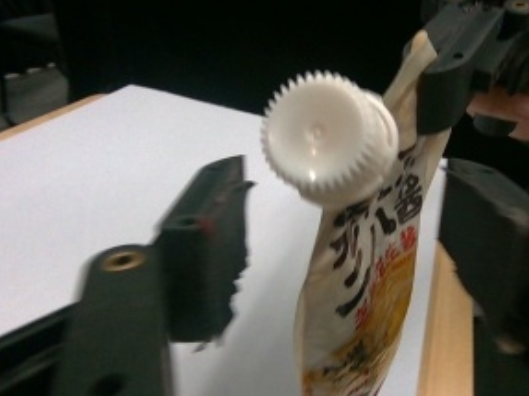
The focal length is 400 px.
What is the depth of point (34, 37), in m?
1.512
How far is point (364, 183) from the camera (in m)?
0.100
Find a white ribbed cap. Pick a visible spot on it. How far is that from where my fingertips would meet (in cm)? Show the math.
Where the fingertips would meet: at (341, 202), depth: about 11.4 cm
White ribbed cap: at (329, 135), depth: about 10.1 cm
Forward = object depth - fingertip depth = 10.1 - 11.4 = -1.3 cm
Right of the fingertips: about -0.4 cm
Down from the fingertips: about -1.8 cm
Total distance = sqrt(forward^2 + right^2 + down^2) = sqrt((-1.3)^2 + (-0.4)^2 + (-1.8)^2) = 2.3 cm
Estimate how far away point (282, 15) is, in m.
1.176
